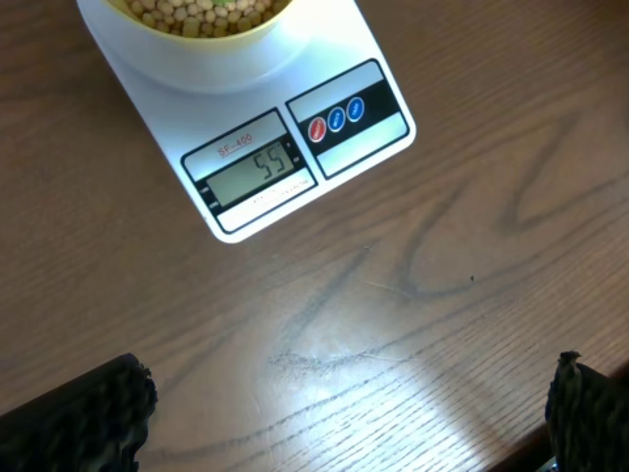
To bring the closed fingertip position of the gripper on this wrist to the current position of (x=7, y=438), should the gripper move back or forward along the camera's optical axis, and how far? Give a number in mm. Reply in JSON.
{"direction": "back", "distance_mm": 31}

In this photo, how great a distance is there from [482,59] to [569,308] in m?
0.204

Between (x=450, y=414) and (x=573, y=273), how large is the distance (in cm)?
14.7

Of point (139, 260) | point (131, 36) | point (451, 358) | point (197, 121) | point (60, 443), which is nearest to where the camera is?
point (60, 443)

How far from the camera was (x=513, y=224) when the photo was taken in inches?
12.26

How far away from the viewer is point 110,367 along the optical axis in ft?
0.292

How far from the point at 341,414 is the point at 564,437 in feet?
0.754

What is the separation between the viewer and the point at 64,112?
279mm

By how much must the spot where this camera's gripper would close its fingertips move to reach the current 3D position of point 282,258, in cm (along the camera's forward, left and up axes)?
(20.0, 2.9, 1.8)

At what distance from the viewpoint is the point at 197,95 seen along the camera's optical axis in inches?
10.33

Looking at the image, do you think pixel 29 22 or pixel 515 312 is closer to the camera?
pixel 29 22

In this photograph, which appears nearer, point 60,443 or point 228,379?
point 60,443

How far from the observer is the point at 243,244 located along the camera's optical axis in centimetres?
29.2

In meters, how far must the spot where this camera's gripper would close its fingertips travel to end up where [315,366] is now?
0.212

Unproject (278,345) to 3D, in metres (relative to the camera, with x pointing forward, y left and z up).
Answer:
(0.296, 0.024, -0.075)

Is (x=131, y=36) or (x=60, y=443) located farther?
(x=131, y=36)

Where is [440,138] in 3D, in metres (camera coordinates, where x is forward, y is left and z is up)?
(0.304, -0.093, 0.071)

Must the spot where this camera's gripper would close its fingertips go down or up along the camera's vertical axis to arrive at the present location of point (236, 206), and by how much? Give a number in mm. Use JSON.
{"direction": "up", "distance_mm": 52}

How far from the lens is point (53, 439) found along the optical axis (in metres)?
0.072

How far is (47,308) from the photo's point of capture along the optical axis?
28.1cm

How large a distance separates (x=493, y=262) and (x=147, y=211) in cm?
24.6

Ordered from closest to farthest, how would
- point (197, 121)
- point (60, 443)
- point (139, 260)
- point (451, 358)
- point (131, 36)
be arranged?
point (60, 443) < point (131, 36) < point (197, 121) < point (139, 260) < point (451, 358)

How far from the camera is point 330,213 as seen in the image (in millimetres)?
298

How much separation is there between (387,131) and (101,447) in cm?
24.3

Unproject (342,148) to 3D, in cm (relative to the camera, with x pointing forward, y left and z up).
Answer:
(28.0, -1.9, 5.7)

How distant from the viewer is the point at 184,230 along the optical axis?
28.8 cm

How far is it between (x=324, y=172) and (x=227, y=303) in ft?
0.357
